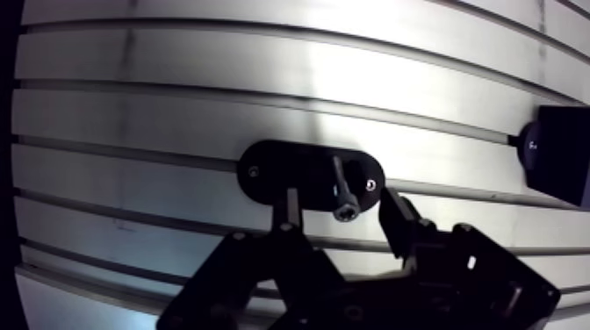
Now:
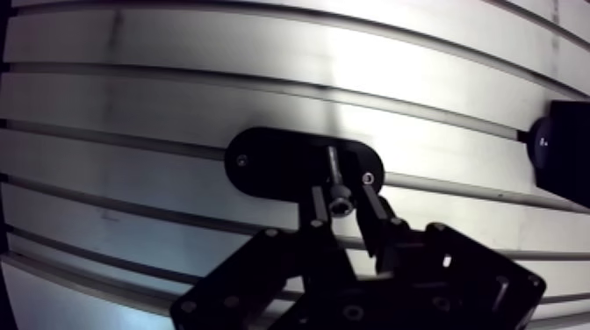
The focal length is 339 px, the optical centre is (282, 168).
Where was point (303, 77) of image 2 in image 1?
[305, 92]
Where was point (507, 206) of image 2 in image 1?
[499, 206]
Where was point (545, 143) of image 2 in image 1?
[534, 146]
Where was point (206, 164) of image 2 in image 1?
[219, 175]
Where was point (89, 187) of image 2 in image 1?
[104, 199]
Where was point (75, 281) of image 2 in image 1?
[91, 290]
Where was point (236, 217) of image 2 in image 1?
[247, 224]
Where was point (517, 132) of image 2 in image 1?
[508, 137]
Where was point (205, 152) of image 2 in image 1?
[216, 164]
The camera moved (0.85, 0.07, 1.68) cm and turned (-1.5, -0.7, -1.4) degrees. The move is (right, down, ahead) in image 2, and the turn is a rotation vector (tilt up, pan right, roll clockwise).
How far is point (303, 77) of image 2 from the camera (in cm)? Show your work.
In image 1: (305, 92)
Lens distortion: small
With the camera's turn undone = (305, 92) rotated by (1.5, 0.7, 1.4) degrees = (311, 83)
Disparity in x = 311 - 303 = 8 px, too small to triangulate
Depth by eye: about 21.2 cm
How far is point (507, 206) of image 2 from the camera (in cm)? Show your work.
In image 1: (499, 206)
Lens distortion: too large to triangulate
Depth by eye: about 22.8 cm
